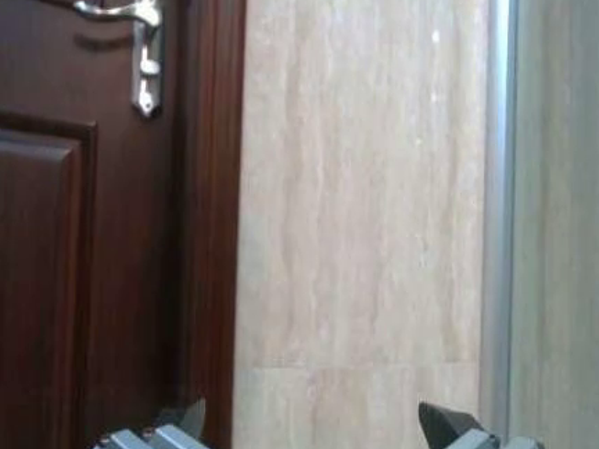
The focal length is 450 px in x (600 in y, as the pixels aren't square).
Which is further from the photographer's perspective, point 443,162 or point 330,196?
point 443,162

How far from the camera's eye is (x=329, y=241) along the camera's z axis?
0.732 meters

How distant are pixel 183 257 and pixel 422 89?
1.548 ft

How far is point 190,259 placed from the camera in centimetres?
63.9

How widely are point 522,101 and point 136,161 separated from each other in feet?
2.433

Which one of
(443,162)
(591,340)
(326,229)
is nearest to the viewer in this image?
(326,229)

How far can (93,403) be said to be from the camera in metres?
0.669

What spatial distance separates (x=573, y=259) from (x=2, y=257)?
1073 millimetres

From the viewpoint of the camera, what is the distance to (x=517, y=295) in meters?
0.897

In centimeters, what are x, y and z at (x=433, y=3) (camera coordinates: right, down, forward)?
(24.0, -29.7, 84.4)

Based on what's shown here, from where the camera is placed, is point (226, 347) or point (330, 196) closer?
point (226, 347)

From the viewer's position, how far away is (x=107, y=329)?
2.230 ft

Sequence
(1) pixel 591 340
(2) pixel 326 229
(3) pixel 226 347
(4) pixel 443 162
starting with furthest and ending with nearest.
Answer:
(1) pixel 591 340 > (4) pixel 443 162 > (2) pixel 326 229 > (3) pixel 226 347

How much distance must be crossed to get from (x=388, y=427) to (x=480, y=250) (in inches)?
12.25

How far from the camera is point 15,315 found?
2.075ft

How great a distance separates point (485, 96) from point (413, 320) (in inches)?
14.15

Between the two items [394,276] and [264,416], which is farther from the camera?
[394,276]

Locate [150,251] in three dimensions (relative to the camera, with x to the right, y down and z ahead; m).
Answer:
(-0.234, 0.032, 0.710)

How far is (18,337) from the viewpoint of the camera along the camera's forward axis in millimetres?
633

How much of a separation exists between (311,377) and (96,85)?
0.469m

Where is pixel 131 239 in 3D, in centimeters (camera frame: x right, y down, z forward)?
(-26.1, 1.7, 69.9)

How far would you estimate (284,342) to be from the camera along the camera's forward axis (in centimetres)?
69.3

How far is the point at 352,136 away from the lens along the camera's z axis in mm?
759
